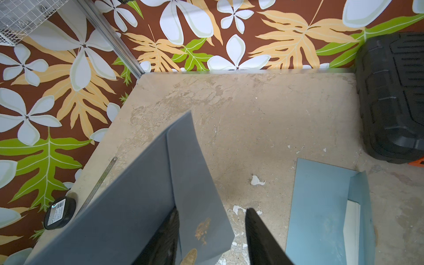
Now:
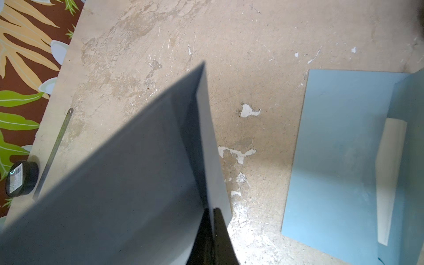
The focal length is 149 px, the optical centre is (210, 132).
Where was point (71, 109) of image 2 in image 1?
[116, 157]
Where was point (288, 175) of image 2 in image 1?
[286, 235]
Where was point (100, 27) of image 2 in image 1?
[148, 99]
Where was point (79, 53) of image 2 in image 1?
[129, 115]
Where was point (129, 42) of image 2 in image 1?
[170, 114]
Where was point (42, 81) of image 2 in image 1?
[94, 131]
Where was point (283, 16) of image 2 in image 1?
[279, 119]
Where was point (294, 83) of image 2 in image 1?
[288, 166]
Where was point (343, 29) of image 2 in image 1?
[317, 135]
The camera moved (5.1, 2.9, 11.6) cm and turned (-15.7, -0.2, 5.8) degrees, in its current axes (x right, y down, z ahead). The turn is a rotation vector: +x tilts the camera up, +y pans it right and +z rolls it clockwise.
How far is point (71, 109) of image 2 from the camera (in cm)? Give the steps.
In image 1: (116, 157)
Lens distortion: small
Corrected for the turn = (116, 157) rotated by (15.7, 0.2, -5.8) degrees = (119, 125)
Disparity in x = 119 - 71 = 48 px
Pixels from centre = 119 - 210 = -91 px
Depth = (focal length * move right - pixels from centre * move ahead) / disparity = (149 * 5.1 - (-91) * 11.6) / 48 = (759.9 - (-1055.6)) / 48 = 1815.5 / 48 = 37.8 cm
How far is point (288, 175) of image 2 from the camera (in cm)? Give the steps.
In image 1: (286, 235)
Lens distortion: small, but non-square pixels can throw off triangulation
Estimated depth ≈ 20.4 cm
